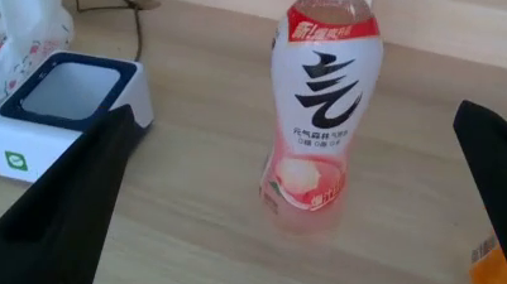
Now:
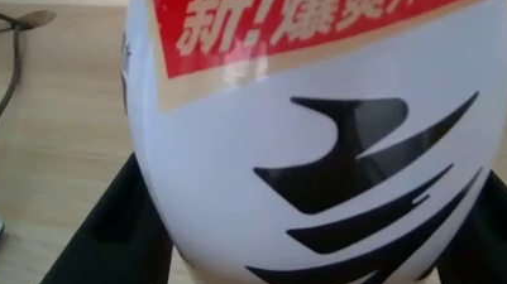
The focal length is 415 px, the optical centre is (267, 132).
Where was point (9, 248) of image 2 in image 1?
[153, 130]
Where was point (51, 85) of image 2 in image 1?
[163, 49]
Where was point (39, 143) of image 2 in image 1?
[162, 81]
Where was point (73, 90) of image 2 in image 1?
[179, 54]
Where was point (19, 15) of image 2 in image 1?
out of view
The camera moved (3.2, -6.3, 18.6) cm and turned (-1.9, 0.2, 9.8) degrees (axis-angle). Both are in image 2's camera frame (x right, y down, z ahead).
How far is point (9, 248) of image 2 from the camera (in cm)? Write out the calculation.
Same point in image 1: (153, 130)
Lens distortion: small
Corrected for the turn = (153, 130) rotated by (1.9, -0.2, -9.8) degrees = (152, 136)
Disparity in x = 152 - 9 = 143 px
Pixels from centre = 152 - 267 = -115 px
Depth = (focal length * move right - pixels from centre * move ahead) / disparity = (415 * 3.2 - (-115) * 18.6) / 143 = (1328 - (-2139)) / 143 = 3467 / 143 = 24.2 cm
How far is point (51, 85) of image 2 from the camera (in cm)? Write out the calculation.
Same point in image 1: (163, 49)
Lens distortion: small
Corrected for the turn = (163, 49) rotated by (1.9, -0.2, -9.8) degrees = (147, 54)
Disparity in x = 147 - 51 = 96 px
Pixels from centre = 147 - 267 = -120 px
Depth = (focal length * move right - pixels from centre * move ahead) / disparity = (415 * 3.2 - (-120) * 18.6) / 96 = (1328 - (-2232)) / 96 = 3560 / 96 = 37.1 cm
